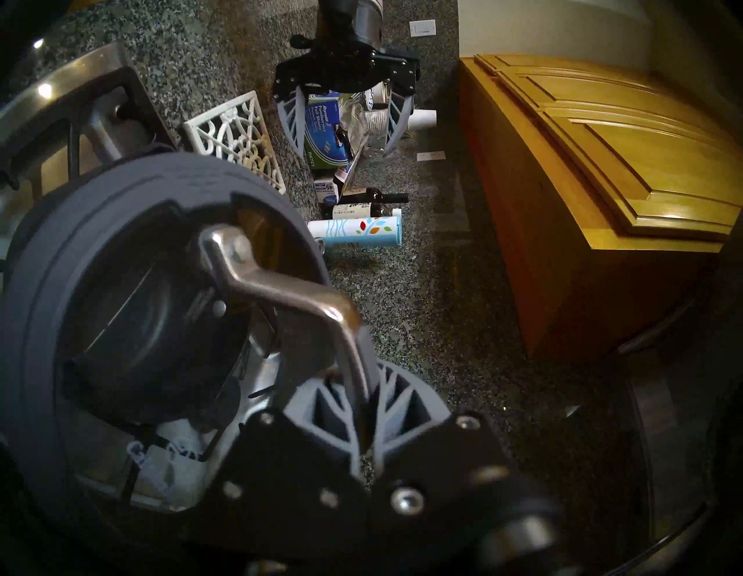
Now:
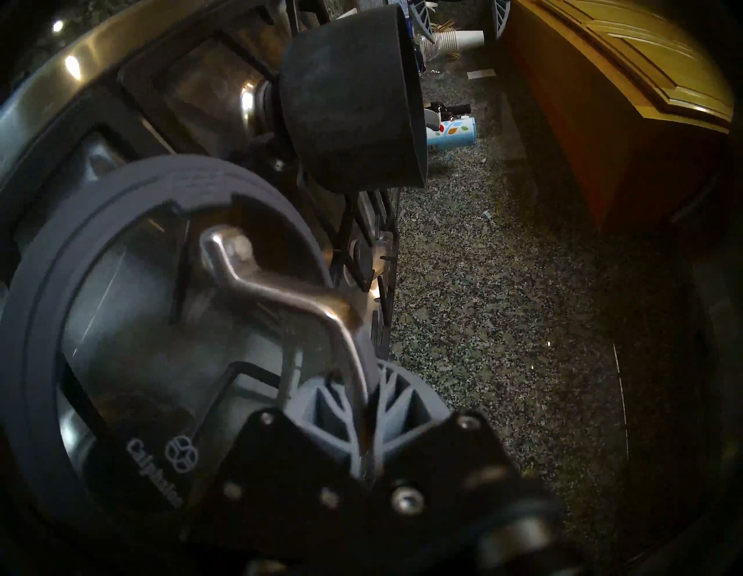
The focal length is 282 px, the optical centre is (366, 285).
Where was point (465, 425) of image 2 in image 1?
on the gripper
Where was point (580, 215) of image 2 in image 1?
[510, 336]
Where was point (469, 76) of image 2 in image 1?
[418, 157]
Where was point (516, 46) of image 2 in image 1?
[470, 128]
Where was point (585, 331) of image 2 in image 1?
hidden
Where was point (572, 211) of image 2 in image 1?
[501, 330]
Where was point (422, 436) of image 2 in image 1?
on the gripper
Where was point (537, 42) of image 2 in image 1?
[488, 127]
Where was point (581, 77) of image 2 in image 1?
[525, 178]
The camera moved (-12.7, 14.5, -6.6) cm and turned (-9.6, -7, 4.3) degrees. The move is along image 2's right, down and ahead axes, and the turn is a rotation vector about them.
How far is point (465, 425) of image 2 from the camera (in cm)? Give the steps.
Same point in image 1: it moves with the camera, so can't triangulate
Estimated depth ~ 7.1 cm
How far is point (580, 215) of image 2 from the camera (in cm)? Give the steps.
Same point in image 1: (510, 336)
Lens distortion: too large to triangulate
Estimated depth ~ 57.7 cm
